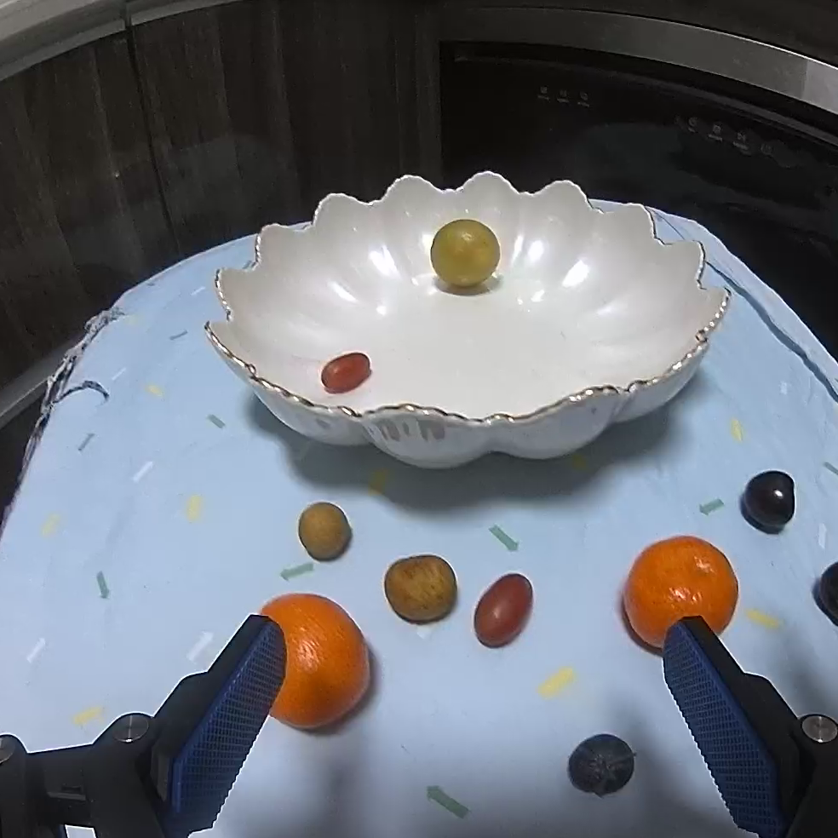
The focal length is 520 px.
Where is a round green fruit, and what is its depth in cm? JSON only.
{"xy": [466, 254], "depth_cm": 33.0}
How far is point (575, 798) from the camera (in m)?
0.15
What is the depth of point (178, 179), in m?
0.44
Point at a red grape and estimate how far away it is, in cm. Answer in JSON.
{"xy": [504, 609], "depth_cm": 18.9}
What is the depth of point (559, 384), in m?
0.28
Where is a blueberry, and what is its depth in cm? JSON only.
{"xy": [600, 765], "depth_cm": 15.0}
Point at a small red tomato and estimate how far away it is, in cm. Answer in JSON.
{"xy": [345, 370], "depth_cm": 27.6}
